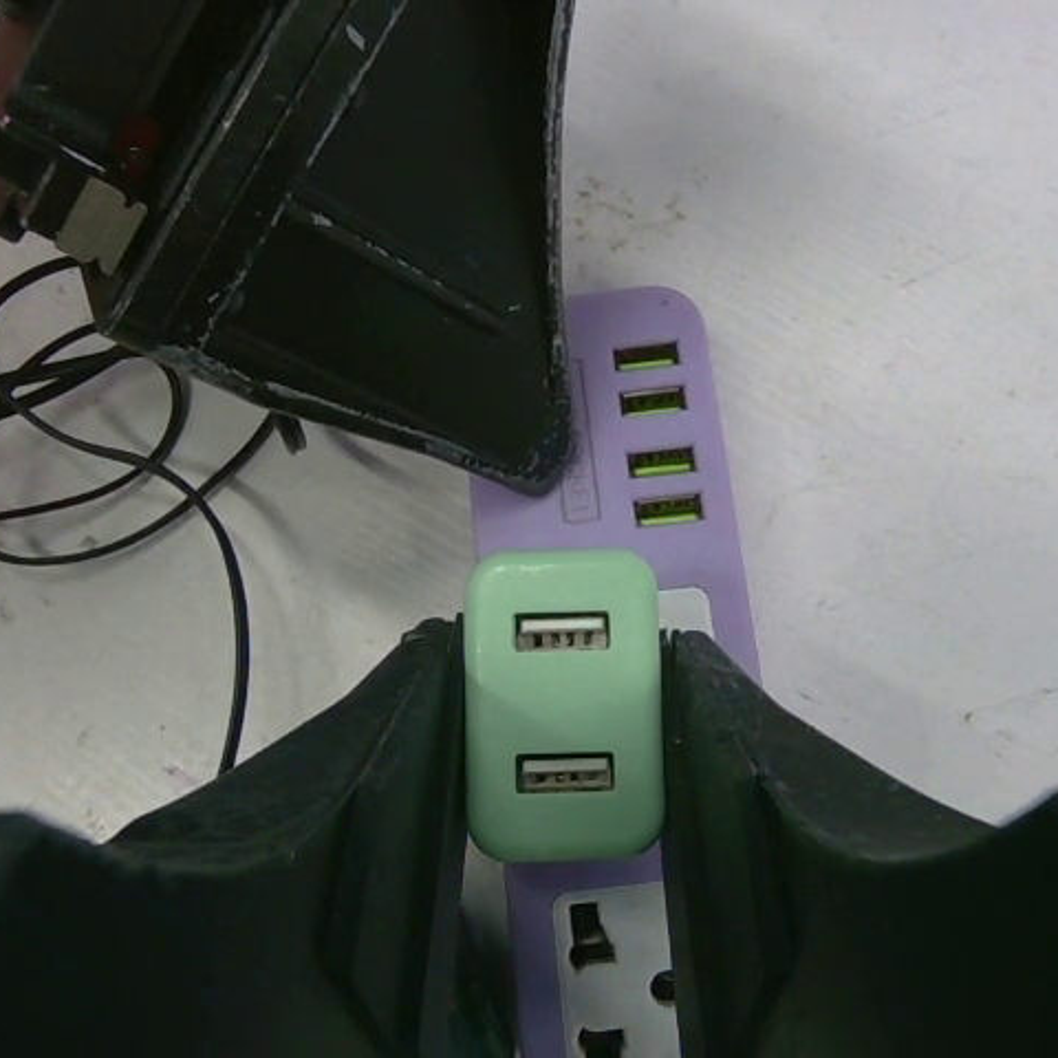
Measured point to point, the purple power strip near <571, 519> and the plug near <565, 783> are 68 mm apart.
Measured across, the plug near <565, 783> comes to 24 mm.
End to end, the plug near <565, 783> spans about 39 mm.
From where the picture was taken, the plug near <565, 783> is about 119 mm away.
